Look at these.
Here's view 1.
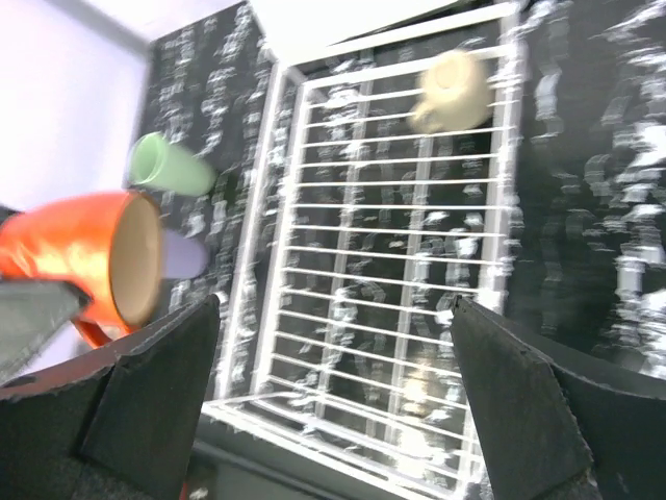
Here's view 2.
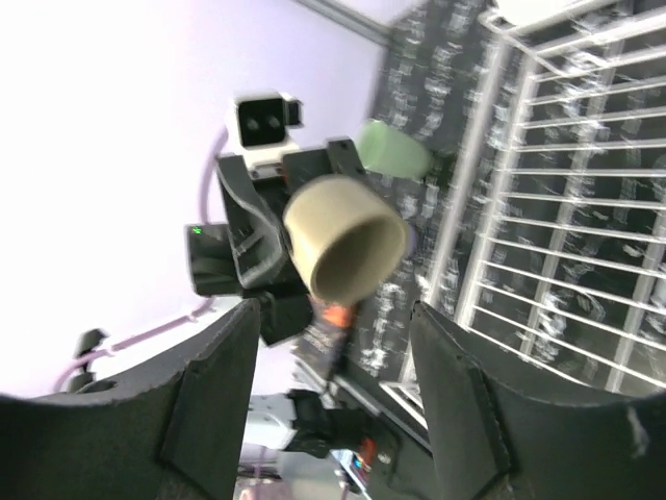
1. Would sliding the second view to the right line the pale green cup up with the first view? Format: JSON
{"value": "no"}
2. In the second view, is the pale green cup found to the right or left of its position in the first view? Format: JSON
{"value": "right"}
